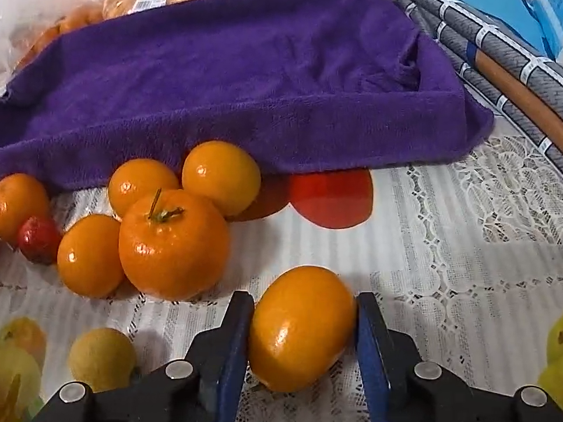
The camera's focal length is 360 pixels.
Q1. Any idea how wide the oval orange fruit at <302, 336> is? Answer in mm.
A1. 41 millimeters

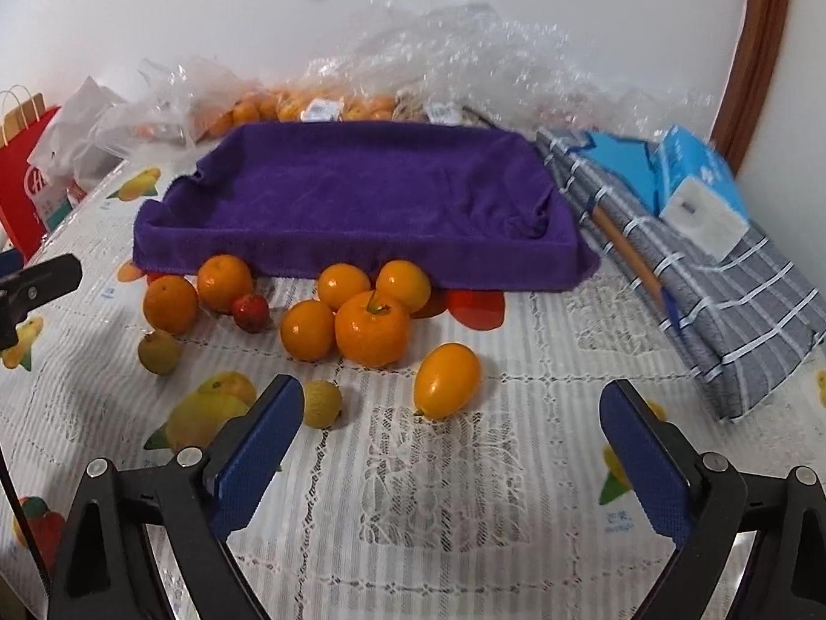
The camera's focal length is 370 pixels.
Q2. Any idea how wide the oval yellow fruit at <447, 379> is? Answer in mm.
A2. 32 millimeters

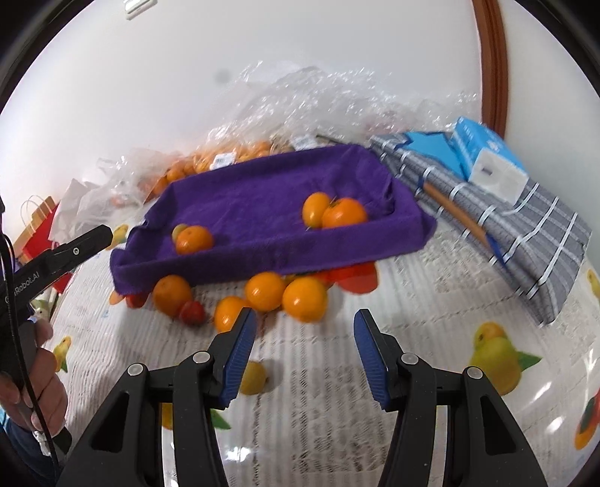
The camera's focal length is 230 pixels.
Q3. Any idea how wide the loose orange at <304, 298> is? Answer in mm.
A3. 33 millimeters

